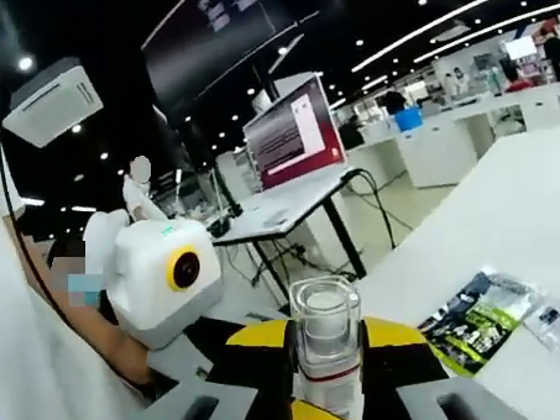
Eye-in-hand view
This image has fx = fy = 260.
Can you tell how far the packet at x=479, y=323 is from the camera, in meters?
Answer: 0.222
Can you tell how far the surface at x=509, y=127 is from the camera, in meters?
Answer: 2.784
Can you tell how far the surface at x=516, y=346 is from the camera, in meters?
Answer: 0.159
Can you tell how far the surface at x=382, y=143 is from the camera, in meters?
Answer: 3.614
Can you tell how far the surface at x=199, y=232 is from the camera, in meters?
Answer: 0.154
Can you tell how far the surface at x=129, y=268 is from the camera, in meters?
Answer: 0.124
